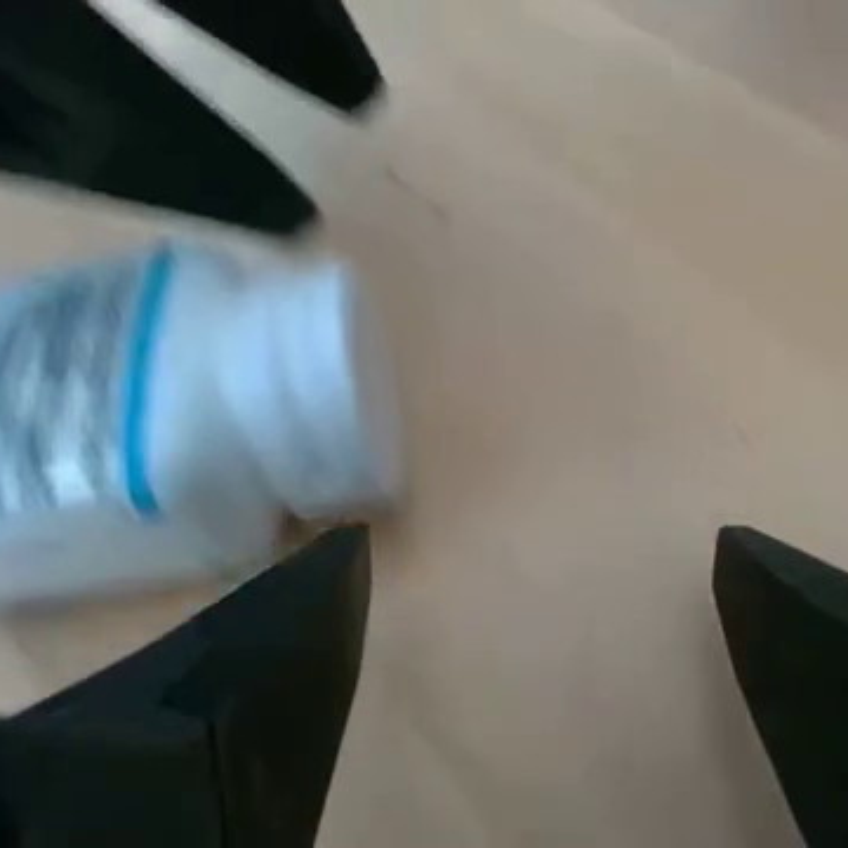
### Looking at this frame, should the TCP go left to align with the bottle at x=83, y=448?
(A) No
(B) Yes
(B) Yes

